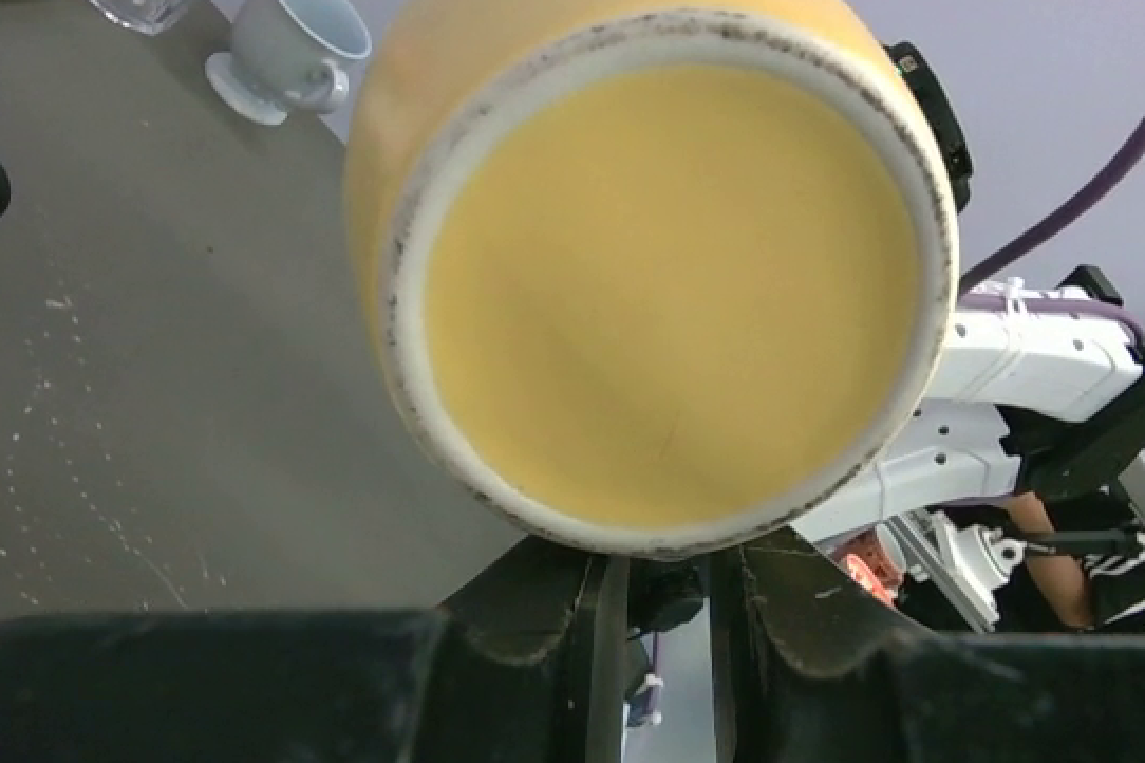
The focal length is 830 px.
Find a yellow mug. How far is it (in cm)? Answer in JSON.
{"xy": [649, 203], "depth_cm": 7.3}
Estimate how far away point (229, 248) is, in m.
0.534
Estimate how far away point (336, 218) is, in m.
0.642
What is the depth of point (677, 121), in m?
0.070
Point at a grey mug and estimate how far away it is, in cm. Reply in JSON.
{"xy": [298, 34], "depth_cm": 56.9}
